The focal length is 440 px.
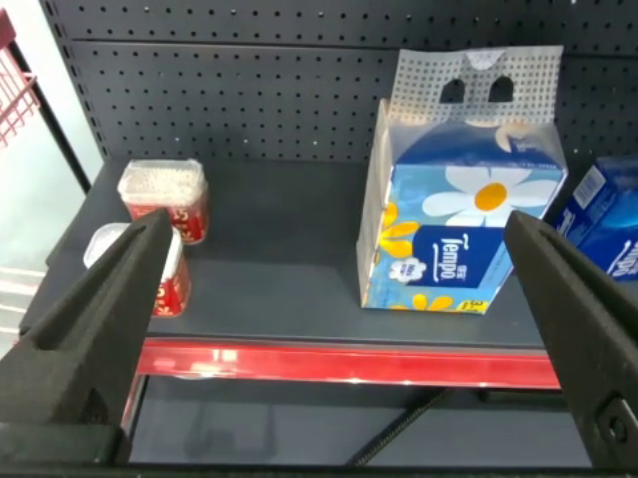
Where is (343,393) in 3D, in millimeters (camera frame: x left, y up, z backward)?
(-47, -301, -854)

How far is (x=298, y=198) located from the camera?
1.940ft

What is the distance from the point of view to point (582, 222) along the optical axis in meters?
0.447

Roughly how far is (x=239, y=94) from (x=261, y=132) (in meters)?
0.061

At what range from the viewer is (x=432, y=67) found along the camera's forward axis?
0.330 m

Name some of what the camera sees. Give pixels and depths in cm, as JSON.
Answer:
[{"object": "tissue pack", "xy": [464, 199], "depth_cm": 35.8}]

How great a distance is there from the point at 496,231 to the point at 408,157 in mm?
116

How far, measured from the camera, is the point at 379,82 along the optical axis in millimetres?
561

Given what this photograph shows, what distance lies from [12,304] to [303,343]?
33.29 inches

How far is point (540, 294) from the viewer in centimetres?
11.4

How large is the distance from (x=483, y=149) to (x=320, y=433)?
2.072 ft

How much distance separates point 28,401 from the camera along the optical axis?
65 millimetres

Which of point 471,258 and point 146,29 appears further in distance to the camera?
point 146,29

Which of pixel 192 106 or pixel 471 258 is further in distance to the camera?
pixel 192 106

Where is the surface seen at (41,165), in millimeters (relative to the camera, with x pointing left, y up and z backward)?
(856, 228, -1311)

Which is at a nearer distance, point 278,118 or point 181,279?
point 181,279

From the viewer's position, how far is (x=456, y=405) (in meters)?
0.841

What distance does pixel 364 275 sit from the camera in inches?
18.09
